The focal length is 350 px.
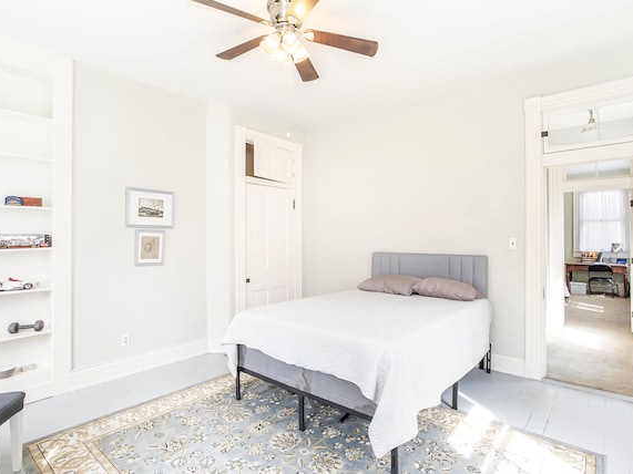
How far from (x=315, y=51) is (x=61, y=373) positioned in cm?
338

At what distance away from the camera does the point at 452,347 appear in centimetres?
233

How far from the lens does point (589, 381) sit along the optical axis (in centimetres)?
299

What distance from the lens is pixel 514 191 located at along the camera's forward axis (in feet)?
10.5

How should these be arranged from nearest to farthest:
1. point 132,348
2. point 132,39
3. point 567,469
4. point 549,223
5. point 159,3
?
point 567,469, point 159,3, point 132,39, point 132,348, point 549,223

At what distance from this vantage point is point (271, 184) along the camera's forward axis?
4457mm

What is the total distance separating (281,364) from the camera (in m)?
2.43

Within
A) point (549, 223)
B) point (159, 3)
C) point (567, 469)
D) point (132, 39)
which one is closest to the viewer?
point (567, 469)

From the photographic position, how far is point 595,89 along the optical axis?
2.79 m

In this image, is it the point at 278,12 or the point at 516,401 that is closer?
the point at 278,12

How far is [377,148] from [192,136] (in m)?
2.15

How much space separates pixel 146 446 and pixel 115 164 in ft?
7.96

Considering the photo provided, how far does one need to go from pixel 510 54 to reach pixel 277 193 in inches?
114

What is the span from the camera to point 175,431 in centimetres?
232

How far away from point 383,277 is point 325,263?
1.18 m

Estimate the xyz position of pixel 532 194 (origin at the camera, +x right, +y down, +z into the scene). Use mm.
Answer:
(1980, -391, 3078)

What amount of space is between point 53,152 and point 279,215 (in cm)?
239

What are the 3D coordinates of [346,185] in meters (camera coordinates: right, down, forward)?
(0.40, -0.68, 4.53)

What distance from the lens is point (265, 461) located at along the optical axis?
198 centimetres

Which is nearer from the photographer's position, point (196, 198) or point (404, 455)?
point (404, 455)

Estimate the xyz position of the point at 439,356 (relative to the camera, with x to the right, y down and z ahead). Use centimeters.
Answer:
(78, 75, 214)

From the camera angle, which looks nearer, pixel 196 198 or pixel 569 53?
pixel 569 53

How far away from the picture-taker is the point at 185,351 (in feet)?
12.5
